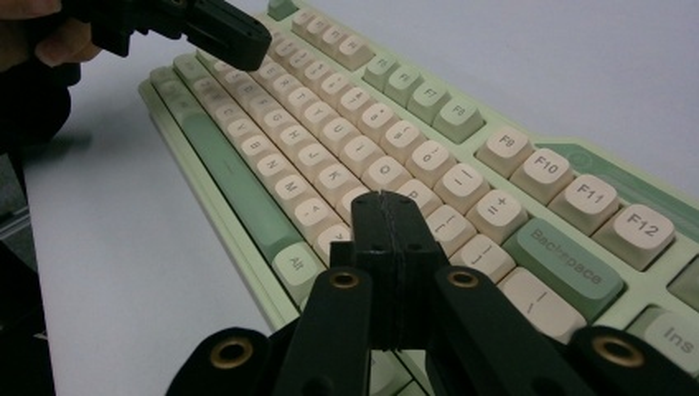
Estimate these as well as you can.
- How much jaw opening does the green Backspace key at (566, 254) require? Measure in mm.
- Just about 17 mm.
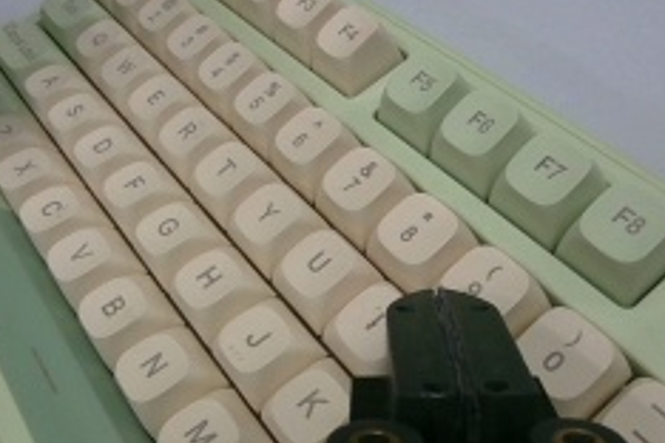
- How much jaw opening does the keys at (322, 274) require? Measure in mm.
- Just about 17 mm.
